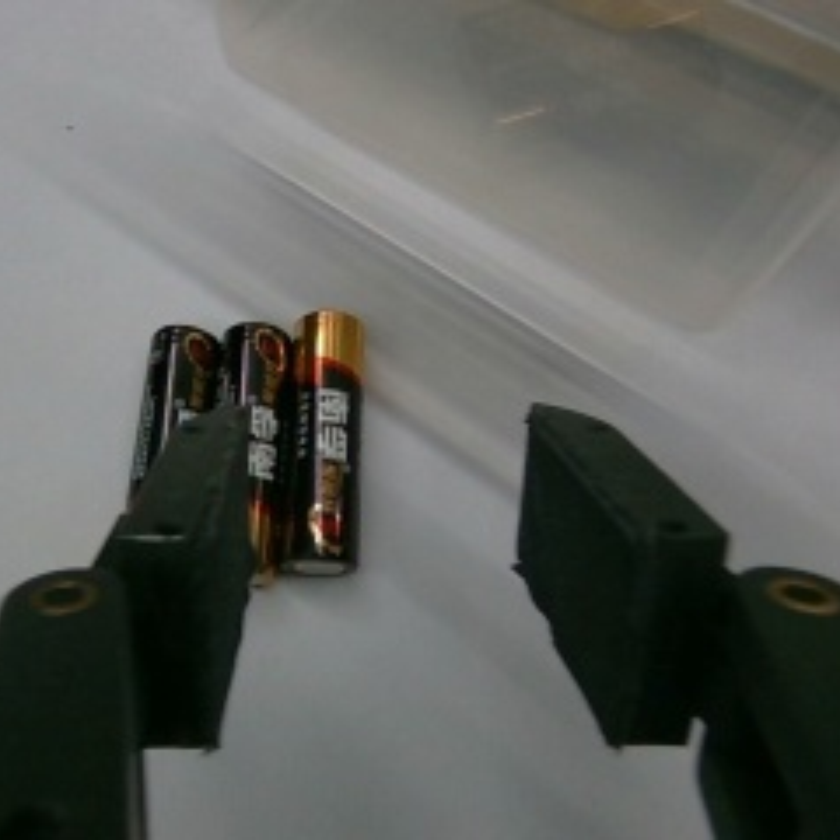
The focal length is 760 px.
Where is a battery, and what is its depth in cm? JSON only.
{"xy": [323, 540], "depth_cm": 13.4}
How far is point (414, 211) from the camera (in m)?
0.173
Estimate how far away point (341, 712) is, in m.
0.130
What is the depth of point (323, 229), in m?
0.172
